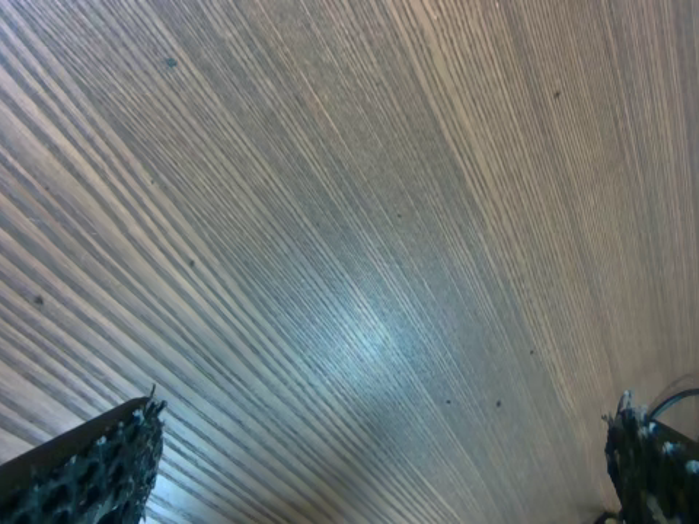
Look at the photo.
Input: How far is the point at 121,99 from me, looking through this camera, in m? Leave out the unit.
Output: 0.18
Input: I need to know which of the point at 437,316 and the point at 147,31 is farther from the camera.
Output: point at 437,316
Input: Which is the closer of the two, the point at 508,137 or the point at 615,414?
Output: point at 508,137
